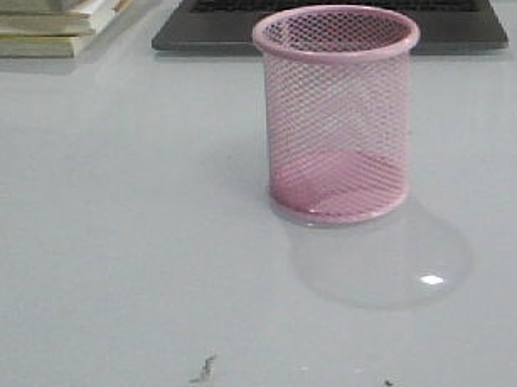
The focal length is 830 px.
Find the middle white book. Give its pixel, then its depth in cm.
(90, 15), 70.6 cm
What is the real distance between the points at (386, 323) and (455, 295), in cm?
4.0
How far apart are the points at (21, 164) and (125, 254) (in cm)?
14.1
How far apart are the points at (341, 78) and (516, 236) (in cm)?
12.7
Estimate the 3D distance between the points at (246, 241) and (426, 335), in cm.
12.0
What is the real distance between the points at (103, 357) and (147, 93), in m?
0.307
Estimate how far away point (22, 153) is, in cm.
53.7
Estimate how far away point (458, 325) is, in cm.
37.5
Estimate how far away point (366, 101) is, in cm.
42.3
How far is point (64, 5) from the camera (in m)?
0.684
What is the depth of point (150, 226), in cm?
45.4
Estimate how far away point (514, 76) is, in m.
0.657
